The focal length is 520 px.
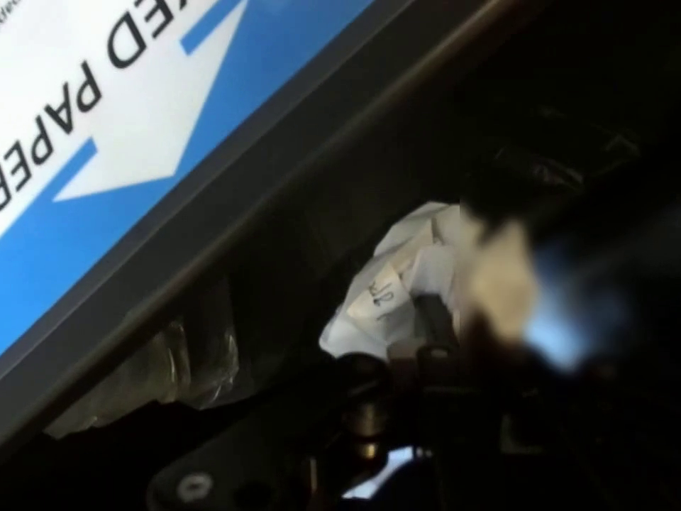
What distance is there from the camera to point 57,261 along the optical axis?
180 millimetres

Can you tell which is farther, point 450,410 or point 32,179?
point 32,179

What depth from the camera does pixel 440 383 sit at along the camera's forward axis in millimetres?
113

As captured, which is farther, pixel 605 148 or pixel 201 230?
pixel 605 148

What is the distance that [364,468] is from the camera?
120 mm

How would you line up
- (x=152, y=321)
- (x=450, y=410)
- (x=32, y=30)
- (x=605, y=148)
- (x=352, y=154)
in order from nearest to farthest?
(x=450, y=410), (x=352, y=154), (x=152, y=321), (x=32, y=30), (x=605, y=148)

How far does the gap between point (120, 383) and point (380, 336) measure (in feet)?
0.611

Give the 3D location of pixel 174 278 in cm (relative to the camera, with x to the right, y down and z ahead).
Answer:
(-5.0, 0.7, 15.9)

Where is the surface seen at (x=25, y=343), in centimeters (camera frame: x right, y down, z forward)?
(-11.0, 3.1, 18.4)

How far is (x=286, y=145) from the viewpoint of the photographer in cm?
14.3

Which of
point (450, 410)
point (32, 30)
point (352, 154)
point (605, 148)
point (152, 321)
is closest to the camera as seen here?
point (450, 410)

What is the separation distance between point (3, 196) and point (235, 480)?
6.46 inches

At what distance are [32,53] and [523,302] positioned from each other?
0.194m

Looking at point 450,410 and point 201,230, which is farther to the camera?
point 201,230

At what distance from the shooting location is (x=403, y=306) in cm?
16.1

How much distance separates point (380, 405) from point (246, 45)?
10.6 centimetres

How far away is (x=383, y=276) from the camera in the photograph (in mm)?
164

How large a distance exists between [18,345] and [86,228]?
0.052m

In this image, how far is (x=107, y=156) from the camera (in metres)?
0.172

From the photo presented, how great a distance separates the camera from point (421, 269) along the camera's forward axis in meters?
0.161

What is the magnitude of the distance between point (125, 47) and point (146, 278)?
0.251 feet

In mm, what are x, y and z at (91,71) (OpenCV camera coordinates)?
(-84, -62, 179)

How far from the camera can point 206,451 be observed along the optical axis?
0.092 metres
